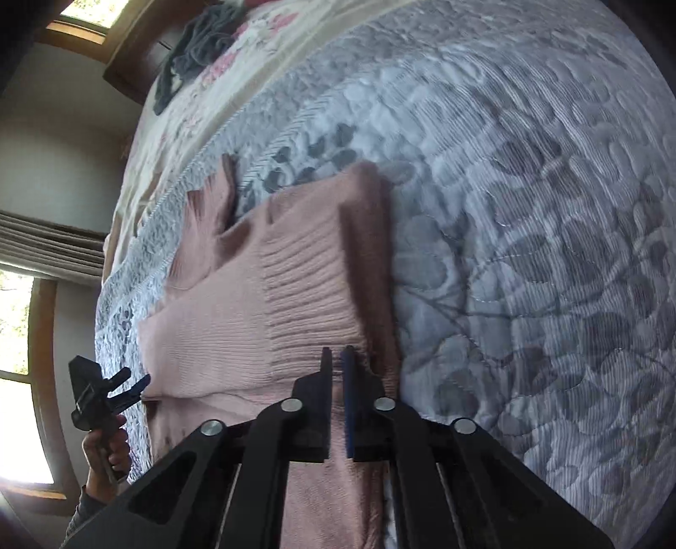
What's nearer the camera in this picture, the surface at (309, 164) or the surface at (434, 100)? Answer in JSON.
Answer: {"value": "surface at (434, 100)"}
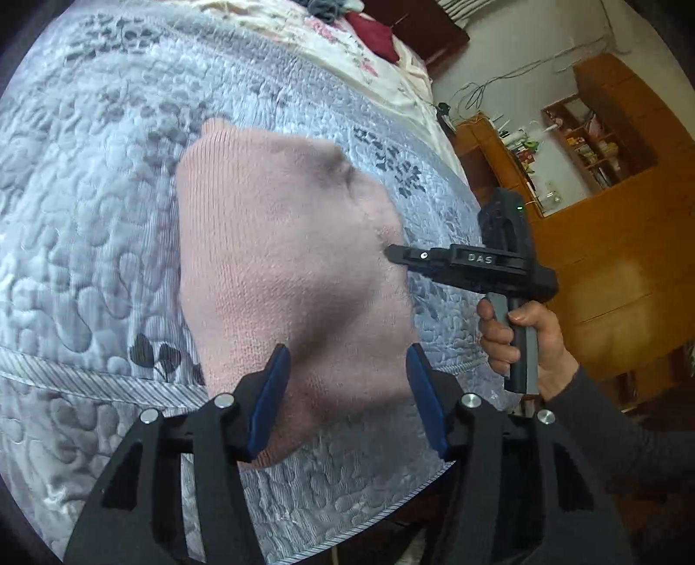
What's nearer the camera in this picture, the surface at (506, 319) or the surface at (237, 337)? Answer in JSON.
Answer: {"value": "surface at (237, 337)"}
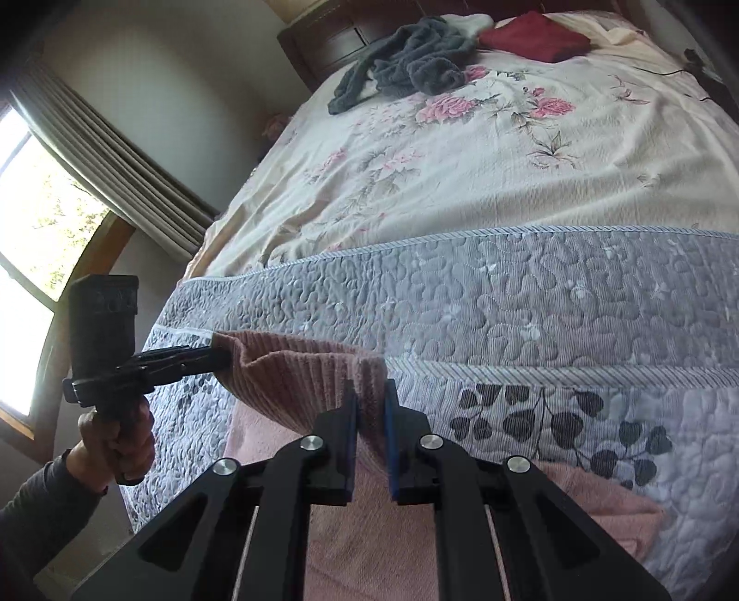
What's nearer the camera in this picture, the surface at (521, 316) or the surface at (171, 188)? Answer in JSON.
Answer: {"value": "surface at (521, 316)"}
